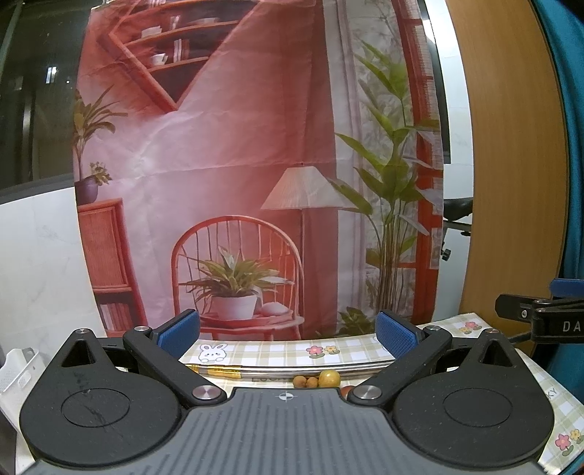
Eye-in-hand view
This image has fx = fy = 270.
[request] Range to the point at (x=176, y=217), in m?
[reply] About 0.771 meters.
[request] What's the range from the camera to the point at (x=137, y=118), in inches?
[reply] About 27.1 inches.
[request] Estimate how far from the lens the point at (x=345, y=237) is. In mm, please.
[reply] About 830 millimeters.
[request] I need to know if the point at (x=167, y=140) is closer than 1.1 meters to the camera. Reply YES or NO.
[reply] YES.
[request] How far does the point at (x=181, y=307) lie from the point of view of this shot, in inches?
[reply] About 33.3 inches.
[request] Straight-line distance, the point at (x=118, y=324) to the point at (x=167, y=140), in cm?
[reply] About 66.5 centimeters.
